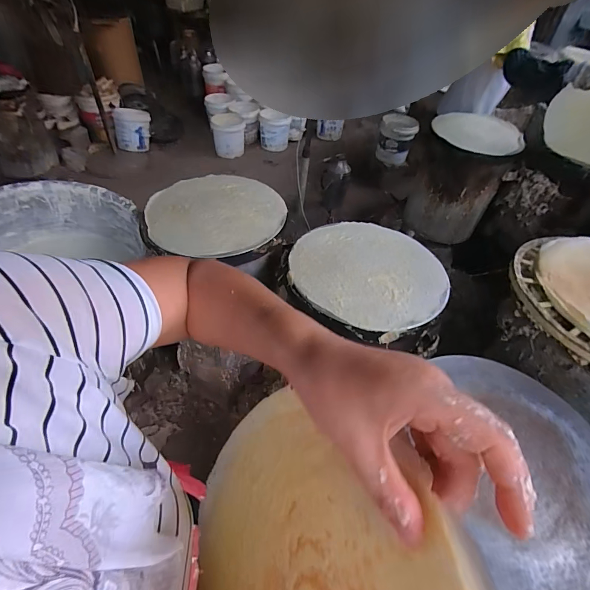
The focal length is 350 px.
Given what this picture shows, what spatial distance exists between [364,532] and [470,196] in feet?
5.308

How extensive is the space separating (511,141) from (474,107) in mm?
297

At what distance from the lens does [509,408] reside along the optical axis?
602 millimetres

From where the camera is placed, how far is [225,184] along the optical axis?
3.389 ft

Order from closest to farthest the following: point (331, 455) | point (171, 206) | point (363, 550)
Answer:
1. point (363, 550)
2. point (331, 455)
3. point (171, 206)

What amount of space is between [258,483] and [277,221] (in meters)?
0.695

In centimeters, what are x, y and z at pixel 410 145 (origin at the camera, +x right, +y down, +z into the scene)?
(80.1, -103.5, 244.3)

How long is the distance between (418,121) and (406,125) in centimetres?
8.5

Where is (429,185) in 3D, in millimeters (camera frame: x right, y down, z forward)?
(608, -494, 1589)

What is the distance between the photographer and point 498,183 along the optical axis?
1.513 metres

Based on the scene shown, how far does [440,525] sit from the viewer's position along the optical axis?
16.0 cm

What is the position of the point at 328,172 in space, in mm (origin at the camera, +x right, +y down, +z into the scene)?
(215, -785, 2264)

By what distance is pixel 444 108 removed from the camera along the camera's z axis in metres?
1.642

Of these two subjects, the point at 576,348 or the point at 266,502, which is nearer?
the point at 266,502

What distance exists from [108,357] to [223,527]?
0.218m

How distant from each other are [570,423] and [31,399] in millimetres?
747

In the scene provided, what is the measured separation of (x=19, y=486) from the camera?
162 mm

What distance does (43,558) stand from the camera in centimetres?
16.3

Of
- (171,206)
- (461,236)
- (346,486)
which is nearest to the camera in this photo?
(346,486)

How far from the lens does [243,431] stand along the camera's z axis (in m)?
0.362

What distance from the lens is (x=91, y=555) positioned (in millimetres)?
186

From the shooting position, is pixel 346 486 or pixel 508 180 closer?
pixel 346 486

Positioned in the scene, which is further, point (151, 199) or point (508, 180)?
point (508, 180)
